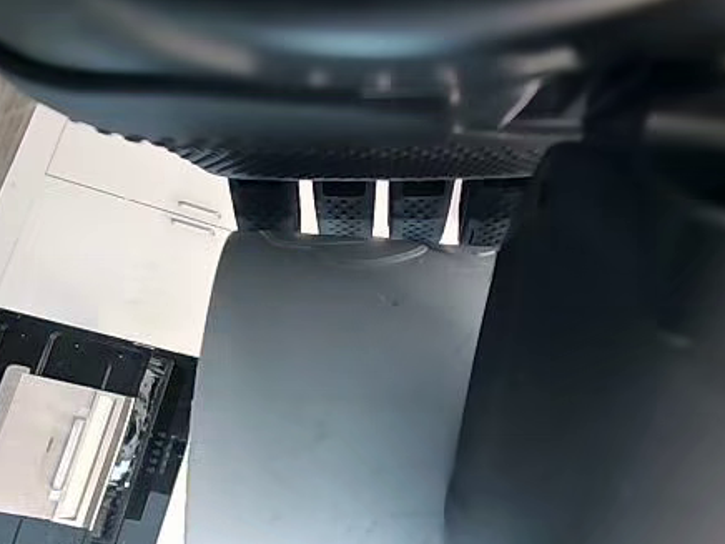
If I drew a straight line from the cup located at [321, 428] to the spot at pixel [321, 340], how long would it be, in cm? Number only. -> 1.4
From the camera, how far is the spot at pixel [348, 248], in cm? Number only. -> 8.6
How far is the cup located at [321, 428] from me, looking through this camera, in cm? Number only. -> 7.2
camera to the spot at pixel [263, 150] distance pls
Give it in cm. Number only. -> 7.1
